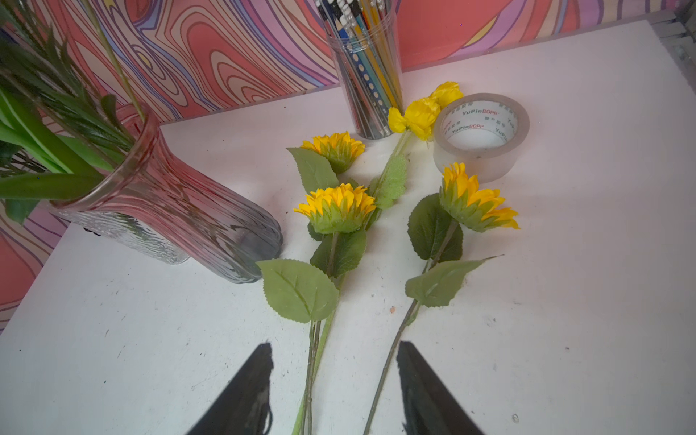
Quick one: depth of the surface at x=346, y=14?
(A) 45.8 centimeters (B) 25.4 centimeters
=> B
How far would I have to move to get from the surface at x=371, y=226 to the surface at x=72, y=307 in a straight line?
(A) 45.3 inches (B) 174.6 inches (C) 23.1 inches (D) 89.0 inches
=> C
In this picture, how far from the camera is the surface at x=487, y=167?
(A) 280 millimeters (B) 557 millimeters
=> A
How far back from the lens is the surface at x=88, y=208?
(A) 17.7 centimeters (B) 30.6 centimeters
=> A
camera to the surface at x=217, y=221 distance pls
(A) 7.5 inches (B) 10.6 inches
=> B
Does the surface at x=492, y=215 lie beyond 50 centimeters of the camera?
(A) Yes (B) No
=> B
